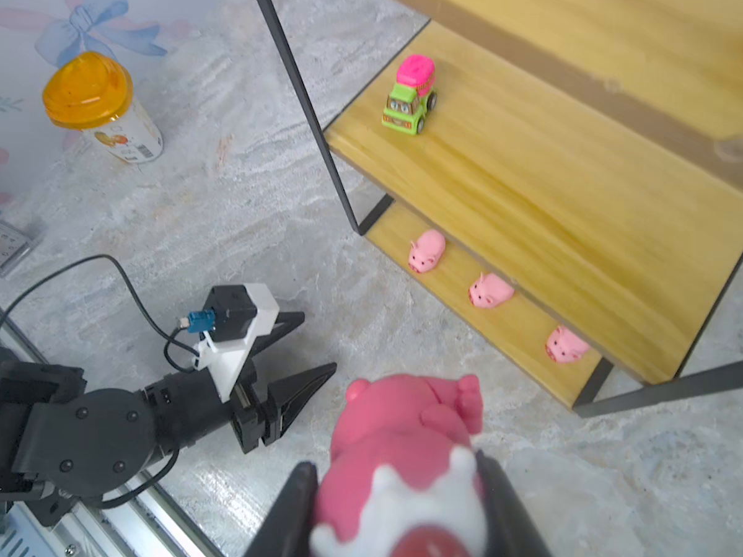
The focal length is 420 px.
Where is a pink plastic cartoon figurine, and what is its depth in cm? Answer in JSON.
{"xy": [398, 538], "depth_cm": 6.8}
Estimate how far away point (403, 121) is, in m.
0.315
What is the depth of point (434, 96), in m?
0.328
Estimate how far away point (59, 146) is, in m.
0.617
